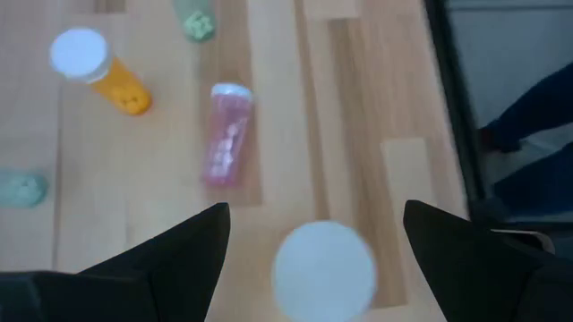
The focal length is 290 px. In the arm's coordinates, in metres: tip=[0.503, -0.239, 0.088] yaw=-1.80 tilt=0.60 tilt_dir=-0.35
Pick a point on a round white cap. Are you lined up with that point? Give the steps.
Round white cap: pixel (325, 266)
Going straight down, the gripper lands at: (308, 217)
Error right in the image ~ 0.008 m
Error up in the image ~ -0.021 m
Image right, in the arm's axes = (cos(yaw), sin(yaw)) = (cos(-1.80), sin(-1.80)) = (-0.227, -0.974)
Image up, in the arm's axes = (-sin(yaw), cos(yaw)) = (0.974, -0.227)
Move = error right * image right + error up * image up = 0.008 * (-0.227, -0.974) + (-0.021) * (0.974, -0.227) = (-0.022, -0.003) m
Target = tip + move = (0.503, -0.239) + (-0.022, -0.003) = (0.481, -0.242) m
Length of the move = sqrt((-0.022)**2 + (-0.003)**2) = 0.022 m
Lined up (within 0.02 m)? 0.022 >= 0.02, so no
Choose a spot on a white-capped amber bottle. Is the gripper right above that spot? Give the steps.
White-capped amber bottle: pixel (84, 59)
Going straight down, the gripper lands at: (308, 217)
Error right in the image ~ -0.109 m
Error up in the image ~ 0.076 m
Image right, in the arm's axes = (cos(yaw), sin(yaw)) = (cos(-1.80), sin(-1.80)) = (-0.227, -0.974)
Image up, in the arm's axes = (-sin(yaw), cos(yaw)) = (0.974, -0.227)
Move = error right * image right + error up * image up = -0.109 * (-0.227, -0.974) + 0.076 * (0.974, -0.227) = (0.099, 0.089) m
Target = tip + move = (0.503, -0.239) + (0.099, 0.089) = (0.602, -0.150) m
Length of the move = sqrt(0.099**2 + 0.089**2) = 0.133 m
Lined up (within 0.02 m)? 0.133 >= 0.02, so no
